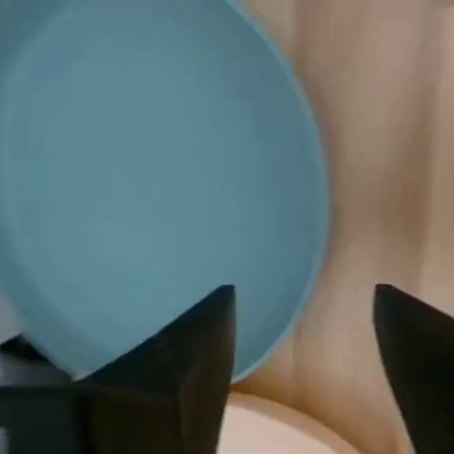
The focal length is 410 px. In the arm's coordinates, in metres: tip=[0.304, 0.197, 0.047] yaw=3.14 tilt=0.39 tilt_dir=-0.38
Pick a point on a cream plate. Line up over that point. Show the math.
Cream plate: pixel (274, 434)
Where the gripper would land: (346, 252)
Gap right in the picture ≈ -0.025 m
Gap up in the picture ≈ -0.080 m
Picture right, in the arm's axes = (cos(yaw), sin(yaw)) = (cos(3.14), sin(3.14)) = (-1.000, 0.002)
Picture up, in the arm's axes = (-sin(yaw), cos(yaw)) = (-0.002, -1.000)
Move = gap right × picture right + gap up × picture up = -0.025 × (-1.000, 0.002) + (-0.080) × (-0.002, -1.000) = (0.025, 0.080) m
New position = tip + move = (0.304, 0.197) + (0.025, 0.080) = (0.329, 0.277) m
Length of the move = √(0.025² + 0.080²) = 0.084 m
Lined up before moving (within 0.02 m)? 0.084 ≥ 0.02, so no
